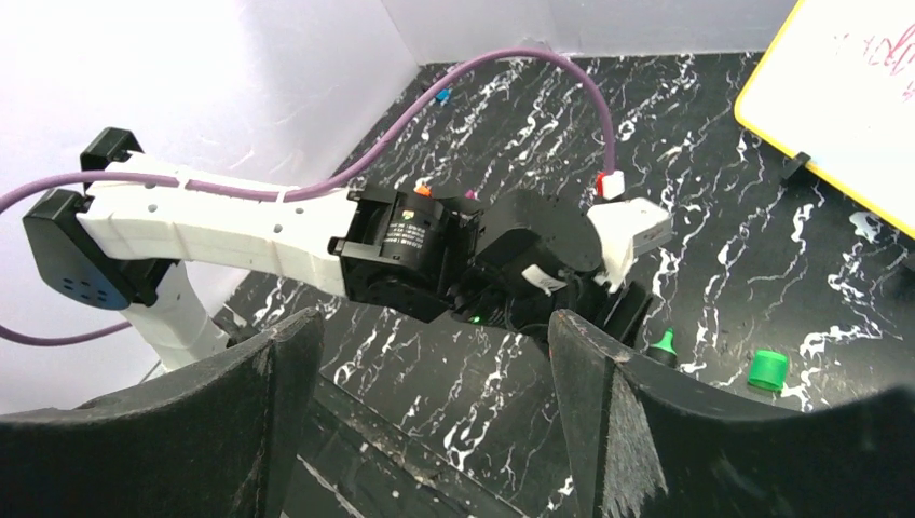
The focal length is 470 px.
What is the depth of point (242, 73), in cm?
83.9
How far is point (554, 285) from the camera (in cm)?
30.5
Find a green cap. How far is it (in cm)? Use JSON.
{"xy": [770, 362], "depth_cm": 41.6}
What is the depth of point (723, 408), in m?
0.07
